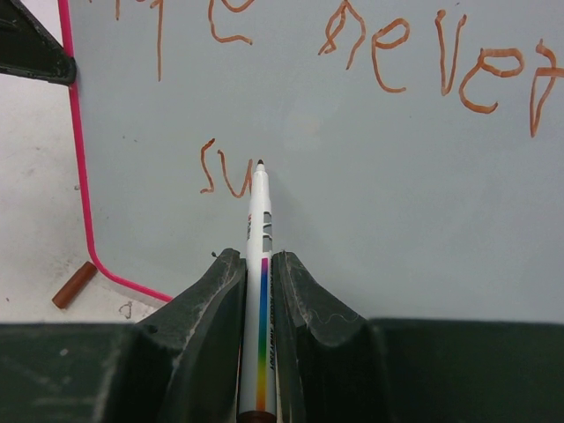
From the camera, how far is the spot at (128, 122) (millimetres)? Approx. 225 millimeters
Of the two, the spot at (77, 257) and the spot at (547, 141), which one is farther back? The spot at (77, 257)
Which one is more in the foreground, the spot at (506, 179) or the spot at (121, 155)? The spot at (506, 179)
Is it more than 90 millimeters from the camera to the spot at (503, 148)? Yes
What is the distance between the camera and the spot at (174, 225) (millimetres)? Approx. 249 millimeters
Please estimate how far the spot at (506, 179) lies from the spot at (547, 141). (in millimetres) Approx. 22 millimeters
